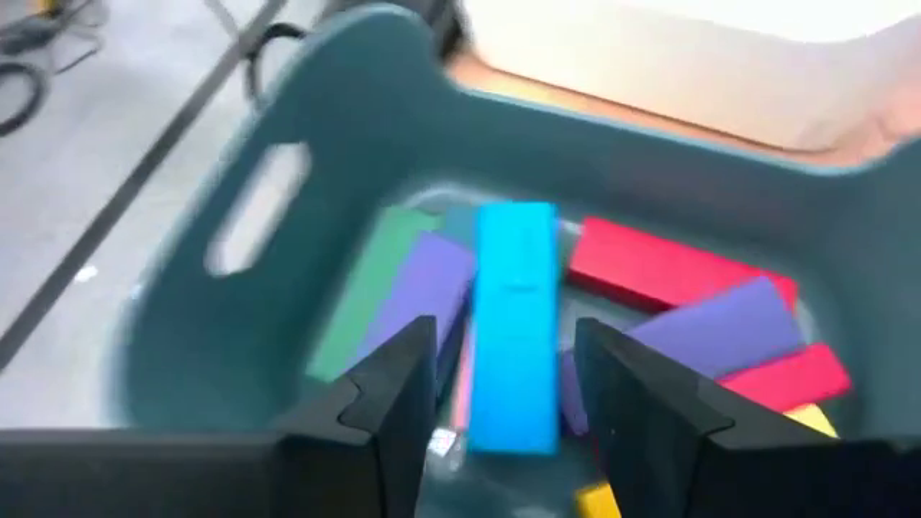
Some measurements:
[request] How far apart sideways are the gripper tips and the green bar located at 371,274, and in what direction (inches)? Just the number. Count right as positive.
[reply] -1.8
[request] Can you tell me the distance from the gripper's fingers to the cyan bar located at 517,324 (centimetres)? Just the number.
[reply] 2.3
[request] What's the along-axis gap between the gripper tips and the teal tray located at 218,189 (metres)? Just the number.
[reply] 0.029
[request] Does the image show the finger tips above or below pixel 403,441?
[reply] above
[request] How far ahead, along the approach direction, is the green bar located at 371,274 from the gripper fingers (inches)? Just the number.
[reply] 2.7
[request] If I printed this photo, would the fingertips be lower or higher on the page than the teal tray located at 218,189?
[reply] lower
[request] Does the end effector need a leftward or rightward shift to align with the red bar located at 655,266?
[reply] right
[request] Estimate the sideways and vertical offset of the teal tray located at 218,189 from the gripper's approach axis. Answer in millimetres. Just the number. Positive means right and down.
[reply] -77, -31
